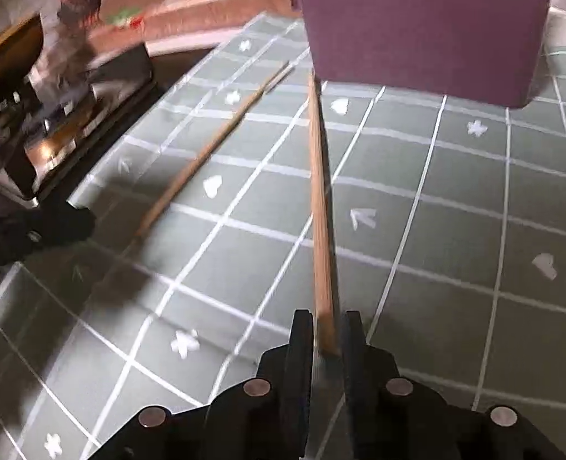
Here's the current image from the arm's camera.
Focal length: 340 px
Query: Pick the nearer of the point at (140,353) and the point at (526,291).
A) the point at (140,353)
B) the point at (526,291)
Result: B
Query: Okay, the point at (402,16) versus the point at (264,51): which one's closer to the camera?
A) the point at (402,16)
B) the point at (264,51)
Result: A
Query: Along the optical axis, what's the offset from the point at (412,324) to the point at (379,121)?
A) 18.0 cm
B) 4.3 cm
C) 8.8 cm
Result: C
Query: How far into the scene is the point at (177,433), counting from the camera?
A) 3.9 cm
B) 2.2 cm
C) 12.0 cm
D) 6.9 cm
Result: D
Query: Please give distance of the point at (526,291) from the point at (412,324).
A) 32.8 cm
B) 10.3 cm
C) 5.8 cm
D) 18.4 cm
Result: C
